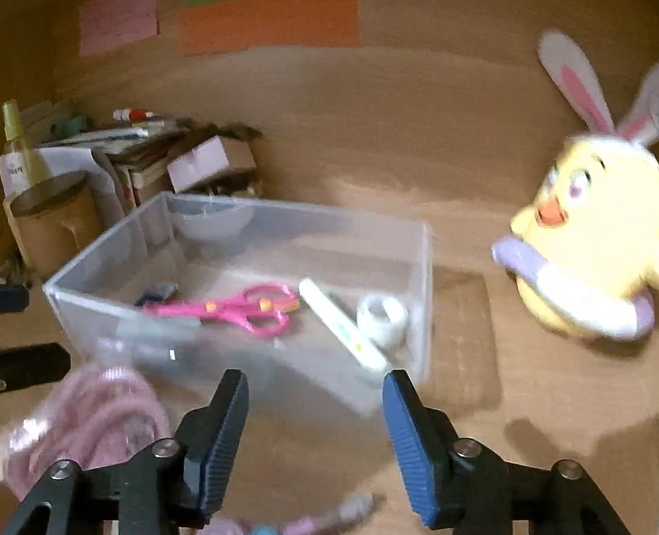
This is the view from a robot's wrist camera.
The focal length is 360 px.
(1) Quick check: how far is the white tube at (343, 331) from the tape roll at (381, 316)? Answer in a sentence.
Solution: The distance from the white tube at (343, 331) to the tape roll at (381, 316) is 3.3 cm.
(2) dist the point at (53, 226) to the small box at (210, 163)? Answer in a sentence.
Solution: Going straight from the point at (53, 226) to the small box at (210, 163) covers 16.8 cm.
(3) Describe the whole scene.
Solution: A clear plastic bin sits on a wooden surface, holding pink scissors, a white stick-like tube, a white roll and a small dark item. A yellow plush with bunny ears is on the right, and a brown mug and a cluttered pile of papers and small boxes are on the left. Two black gripper fingers with blue pads reach in from the bottom, near a bundle of pink cord.
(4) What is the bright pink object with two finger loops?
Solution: It is a pair of scissors.
(5) distance from camera to the tape roll at (381, 316)? Answer in a sentence.
Solution: Measured from the camera, the tape roll at (381, 316) is 27.0 cm away.
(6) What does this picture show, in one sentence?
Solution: A robot gripper is in front of an open see-through bin of small supplies on a wooden surface, with a plush toy and assorted clutter around it.
